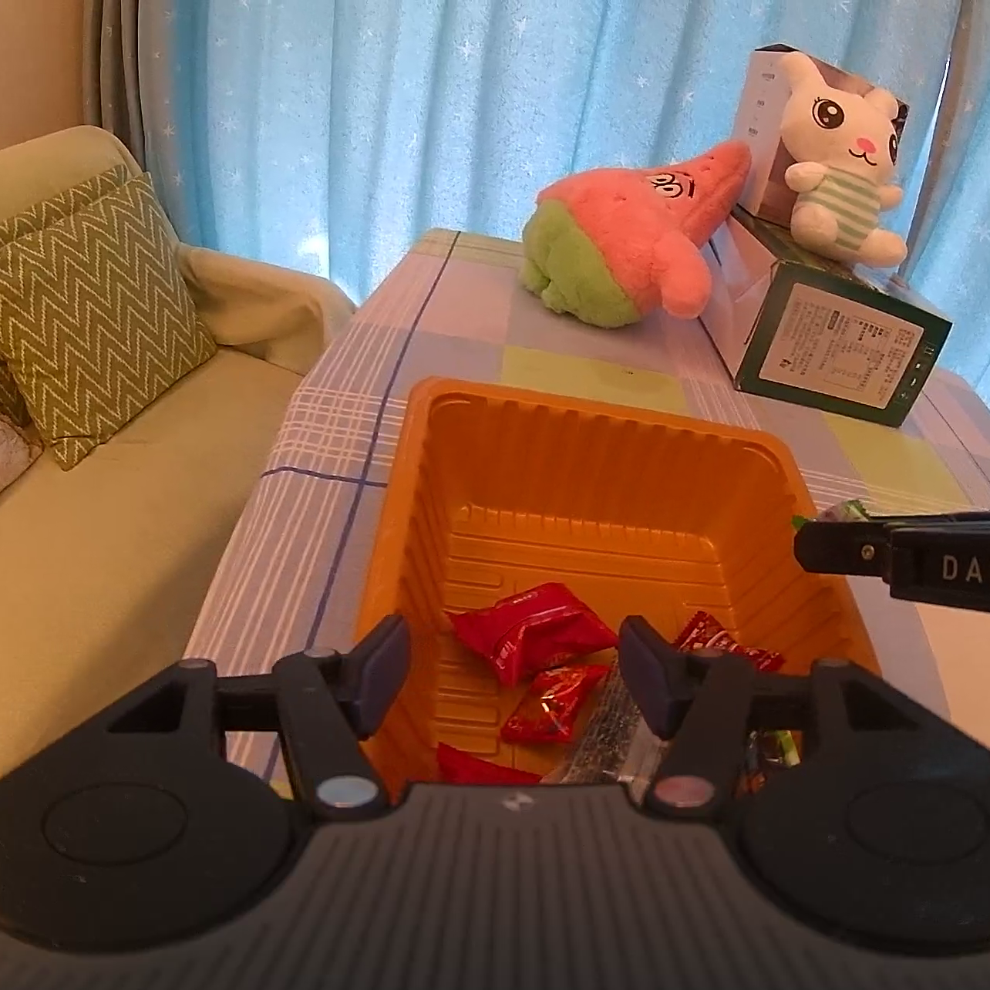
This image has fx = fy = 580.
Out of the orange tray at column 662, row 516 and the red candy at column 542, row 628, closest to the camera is the red candy.
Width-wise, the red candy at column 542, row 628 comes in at 3.5 cm.
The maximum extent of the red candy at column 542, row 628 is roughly 5.3 cm.
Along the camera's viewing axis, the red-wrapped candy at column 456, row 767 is 20.0 cm out.
